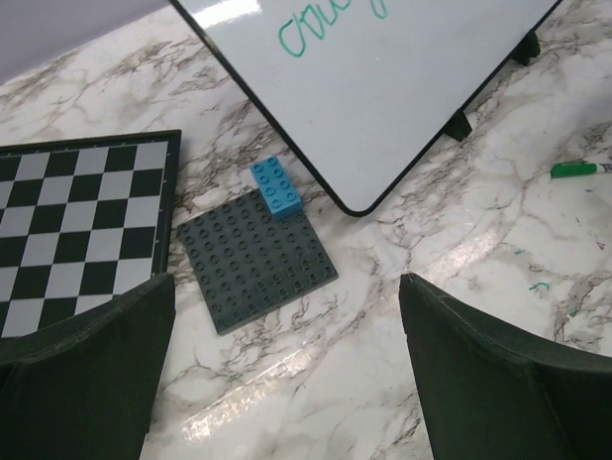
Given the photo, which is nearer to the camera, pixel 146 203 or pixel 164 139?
pixel 146 203

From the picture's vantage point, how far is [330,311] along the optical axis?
37.0 cm

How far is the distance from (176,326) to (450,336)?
1.084 ft

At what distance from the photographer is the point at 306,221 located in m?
0.400

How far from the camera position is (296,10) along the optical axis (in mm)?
333

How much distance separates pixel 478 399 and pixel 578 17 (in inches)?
23.65

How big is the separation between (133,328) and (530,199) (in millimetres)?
407

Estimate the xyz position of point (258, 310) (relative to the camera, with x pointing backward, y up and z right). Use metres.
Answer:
(-0.367, -0.076, -0.045)

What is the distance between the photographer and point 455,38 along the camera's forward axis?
0.405 meters

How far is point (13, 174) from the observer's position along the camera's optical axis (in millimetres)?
447

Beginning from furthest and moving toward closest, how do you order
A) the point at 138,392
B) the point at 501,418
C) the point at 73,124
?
the point at 73,124 > the point at 138,392 > the point at 501,418

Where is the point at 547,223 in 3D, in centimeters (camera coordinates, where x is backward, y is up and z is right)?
(-38.6, 0.6, 24.1)

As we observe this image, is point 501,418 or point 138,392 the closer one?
point 501,418

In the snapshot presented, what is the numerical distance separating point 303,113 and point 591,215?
0.999 feet

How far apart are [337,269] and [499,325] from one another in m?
0.296

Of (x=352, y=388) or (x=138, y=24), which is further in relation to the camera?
(x=138, y=24)

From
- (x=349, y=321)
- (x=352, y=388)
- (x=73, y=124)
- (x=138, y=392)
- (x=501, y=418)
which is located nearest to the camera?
(x=501, y=418)

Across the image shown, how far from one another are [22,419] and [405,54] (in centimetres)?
40.5

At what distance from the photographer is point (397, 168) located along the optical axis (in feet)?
1.286

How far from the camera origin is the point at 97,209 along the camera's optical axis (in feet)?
1.367

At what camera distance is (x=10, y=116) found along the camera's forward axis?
51.4cm

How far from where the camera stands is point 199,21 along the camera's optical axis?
303 mm

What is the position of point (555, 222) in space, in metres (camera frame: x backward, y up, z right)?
(-0.386, 0.007, 0.249)
